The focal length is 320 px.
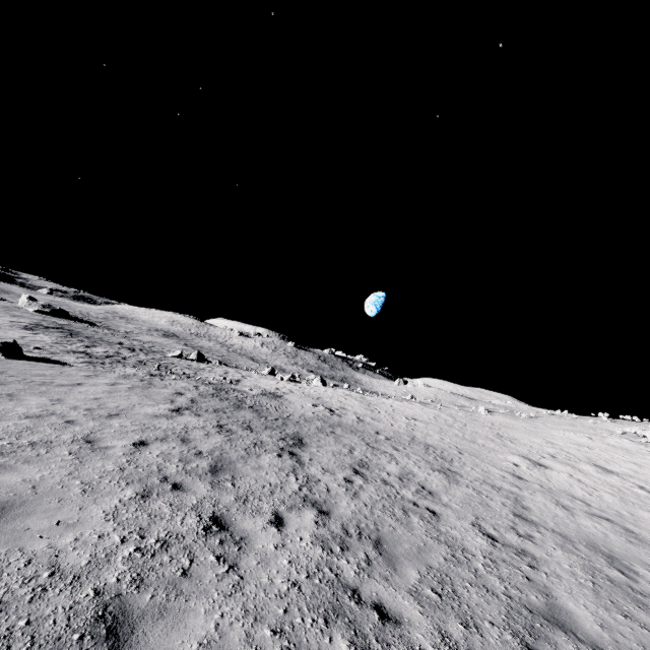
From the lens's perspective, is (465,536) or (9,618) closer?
(9,618)

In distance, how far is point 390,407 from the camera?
24.0 m

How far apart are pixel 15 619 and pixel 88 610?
22.8 inches

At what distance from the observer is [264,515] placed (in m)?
5.92

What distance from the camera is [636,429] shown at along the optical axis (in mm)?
20438

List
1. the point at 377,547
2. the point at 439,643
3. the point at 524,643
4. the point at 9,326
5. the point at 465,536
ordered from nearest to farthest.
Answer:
1. the point at 439,643
2. the point at 524,643
3. the point at 377,547
4. the point at 465,536
5. the point at 9,326

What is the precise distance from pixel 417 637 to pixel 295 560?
1.85 m

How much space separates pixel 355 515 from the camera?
266 inches

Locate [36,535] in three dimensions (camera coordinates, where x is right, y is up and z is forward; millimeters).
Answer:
(-3650, -2662, 4105)

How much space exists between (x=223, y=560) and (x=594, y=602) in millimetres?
6202

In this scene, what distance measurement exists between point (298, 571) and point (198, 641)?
169 centimetres

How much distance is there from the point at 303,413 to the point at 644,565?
40.7 feet

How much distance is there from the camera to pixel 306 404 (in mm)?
19625

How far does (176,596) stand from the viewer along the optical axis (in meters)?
3.73

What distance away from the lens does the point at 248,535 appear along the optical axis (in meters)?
5.21

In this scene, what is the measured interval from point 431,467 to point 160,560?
9499 millimetres

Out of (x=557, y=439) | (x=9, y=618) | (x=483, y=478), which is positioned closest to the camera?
(x=9, y=618)

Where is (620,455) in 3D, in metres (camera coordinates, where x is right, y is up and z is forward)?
(14.91, -6.59, 16.42)

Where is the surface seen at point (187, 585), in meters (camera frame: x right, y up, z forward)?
(-1.66, -3.15, 3.93)

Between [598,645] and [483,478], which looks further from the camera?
[483,478]

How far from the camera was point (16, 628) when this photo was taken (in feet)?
9.71

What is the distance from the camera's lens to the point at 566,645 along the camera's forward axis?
4.42 metres
